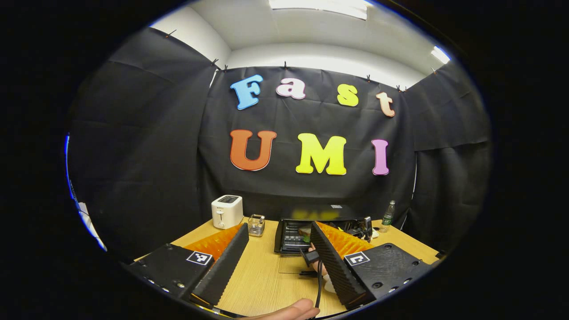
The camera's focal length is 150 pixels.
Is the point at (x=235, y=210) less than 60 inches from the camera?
Yes
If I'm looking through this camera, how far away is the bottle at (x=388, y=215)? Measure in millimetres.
516
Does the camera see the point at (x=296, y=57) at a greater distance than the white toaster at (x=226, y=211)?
Yes
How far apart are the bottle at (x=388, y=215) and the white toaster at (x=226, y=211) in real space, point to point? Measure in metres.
0.780
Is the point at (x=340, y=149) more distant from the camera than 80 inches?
No
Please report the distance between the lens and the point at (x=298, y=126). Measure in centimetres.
88.0
